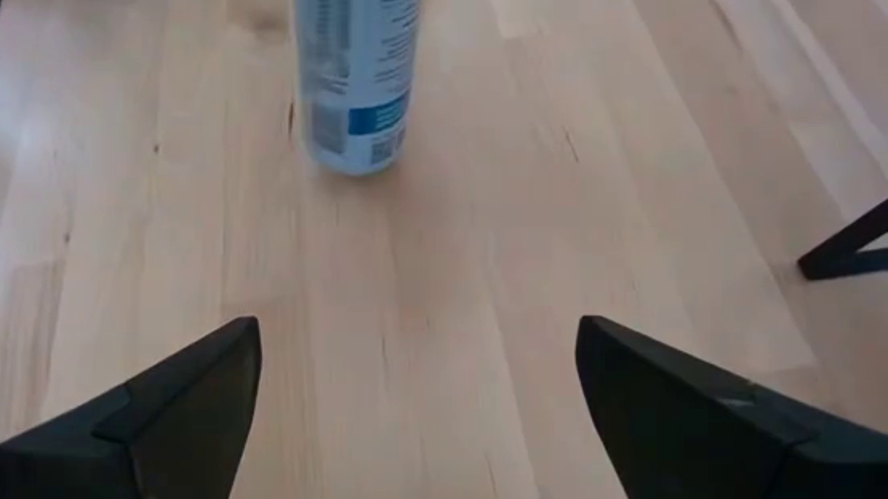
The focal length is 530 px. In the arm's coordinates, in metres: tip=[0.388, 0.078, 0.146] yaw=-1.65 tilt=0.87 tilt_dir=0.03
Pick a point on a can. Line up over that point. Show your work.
Can: at (357, 5)
Going straight down, the gripper lands at: (435, 458)
Error right in the image: about -0.019 m
Error up in the image: about 0.150 m
Image right, in the arm's axes = (cos(yaw), sin(yaw)) = (cos(-1.65), sin(-1.65)) = (-0.079, -0.997)
Image up, in the arm's axes = (-sin(yaw), cos(yaw)) = (0.997, -0.079)
Move = error right * image right + error up * image up = -0.019 * (-0.079, -0.997) + 0.150 * (0.997, -0.079) = (0.151, 0.007) m
Goal = tip + move = (0.388, 0.078) + (0.151, 0.007) = (0.539, 0.085) m
Length of the move = sqrt(0.151^2 + 0.007^2) = 0.151 m
Lined up before moving (within 0.02 m)? 0.151 >= 0.02, so no
